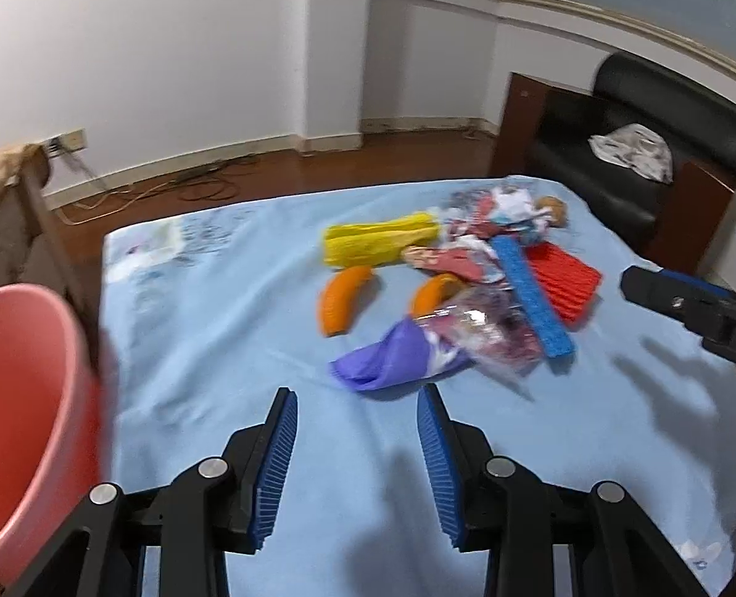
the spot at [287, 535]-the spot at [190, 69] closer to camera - the spot at [287, 535]
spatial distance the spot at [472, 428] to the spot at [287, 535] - 117 millimetres
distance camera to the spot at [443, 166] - 1759 millimetres
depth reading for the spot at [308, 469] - 178 millimetres
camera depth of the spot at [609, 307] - 292 millimetres
